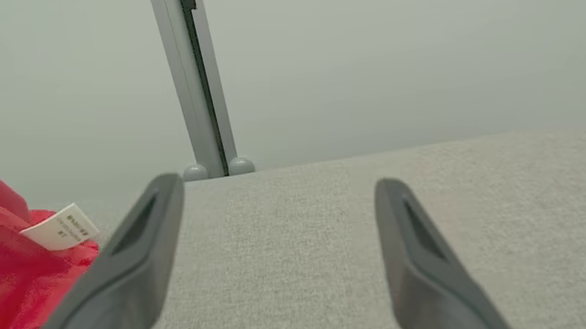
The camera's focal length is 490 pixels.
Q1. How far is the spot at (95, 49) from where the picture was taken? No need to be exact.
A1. ~65 centimetres

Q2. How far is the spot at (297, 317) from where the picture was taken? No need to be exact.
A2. ~26 centimetres

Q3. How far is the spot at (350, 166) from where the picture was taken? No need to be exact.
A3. ~42 centimetres

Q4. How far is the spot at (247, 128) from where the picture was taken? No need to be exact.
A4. ~71 centimetres

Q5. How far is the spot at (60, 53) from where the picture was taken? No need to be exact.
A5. ~65 centimetres

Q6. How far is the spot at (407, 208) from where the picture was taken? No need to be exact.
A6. ~10 centimetres

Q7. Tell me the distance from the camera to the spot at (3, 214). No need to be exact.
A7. ~24 centimetres

